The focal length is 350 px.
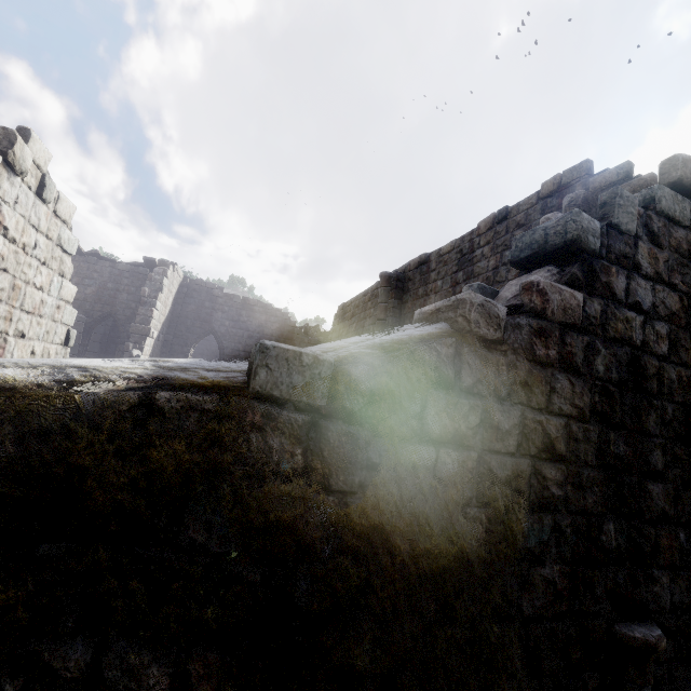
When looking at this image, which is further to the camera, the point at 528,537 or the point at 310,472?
the point at 528,537

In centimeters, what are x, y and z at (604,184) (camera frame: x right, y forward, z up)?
(491, 657, 307)

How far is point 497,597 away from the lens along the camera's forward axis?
8.69 feet

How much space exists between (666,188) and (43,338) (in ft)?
31.3

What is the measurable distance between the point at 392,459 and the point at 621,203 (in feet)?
11.9

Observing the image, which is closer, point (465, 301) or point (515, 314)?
point (465, 301)

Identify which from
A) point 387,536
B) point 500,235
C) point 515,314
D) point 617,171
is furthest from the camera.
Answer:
point 500,235

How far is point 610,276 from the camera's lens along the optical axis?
139 inches

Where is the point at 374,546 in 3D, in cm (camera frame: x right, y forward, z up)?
(20, 236, -137)

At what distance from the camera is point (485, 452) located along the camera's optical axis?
2.79m

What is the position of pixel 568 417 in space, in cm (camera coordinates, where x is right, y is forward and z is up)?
(205, 318, -66)

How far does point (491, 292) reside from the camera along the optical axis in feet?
11.8

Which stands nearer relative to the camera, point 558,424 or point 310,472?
point 310,472

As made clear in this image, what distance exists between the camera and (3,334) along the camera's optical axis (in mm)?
5059

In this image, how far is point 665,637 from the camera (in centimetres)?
309

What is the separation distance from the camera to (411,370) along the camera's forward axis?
2.61 metres

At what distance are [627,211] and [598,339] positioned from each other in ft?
4.81

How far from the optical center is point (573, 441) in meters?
3.17

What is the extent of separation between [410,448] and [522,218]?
25.9 feet

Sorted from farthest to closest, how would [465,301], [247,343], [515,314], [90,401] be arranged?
[247,343], [515,314], [465,301], [90,401]

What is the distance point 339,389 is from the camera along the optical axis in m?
2.40

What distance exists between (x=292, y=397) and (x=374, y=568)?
1.28 meters

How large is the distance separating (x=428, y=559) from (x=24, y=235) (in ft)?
21.8
